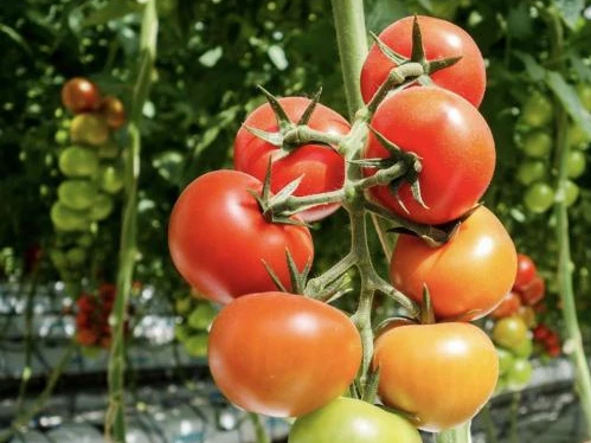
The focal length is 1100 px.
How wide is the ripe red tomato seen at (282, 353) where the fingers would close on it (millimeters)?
The ripe red tomato seen at (282, 353): about 71 mm.

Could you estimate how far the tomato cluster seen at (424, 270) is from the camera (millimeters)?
Approximately 548 mm.

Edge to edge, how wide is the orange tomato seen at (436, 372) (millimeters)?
I'd say 62 mm.

